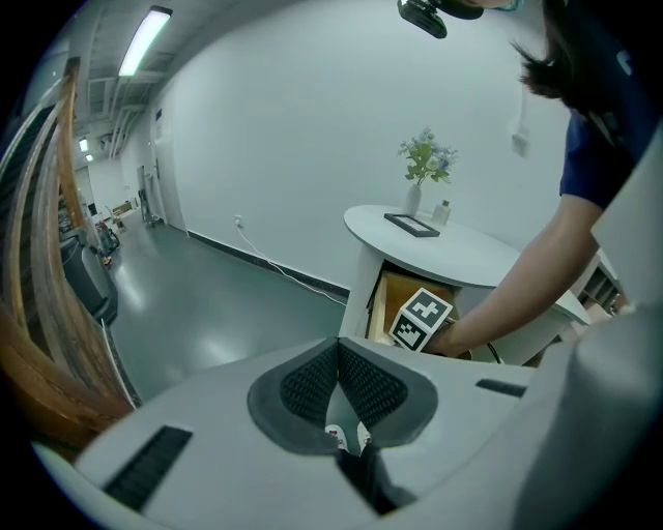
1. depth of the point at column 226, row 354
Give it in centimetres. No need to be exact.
72
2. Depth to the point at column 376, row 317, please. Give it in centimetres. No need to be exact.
34
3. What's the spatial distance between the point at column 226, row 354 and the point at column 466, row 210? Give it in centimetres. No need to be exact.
153
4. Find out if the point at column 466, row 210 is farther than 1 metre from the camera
nope
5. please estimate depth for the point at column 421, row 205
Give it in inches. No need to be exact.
28
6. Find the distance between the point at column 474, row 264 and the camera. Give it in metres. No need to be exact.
0.31
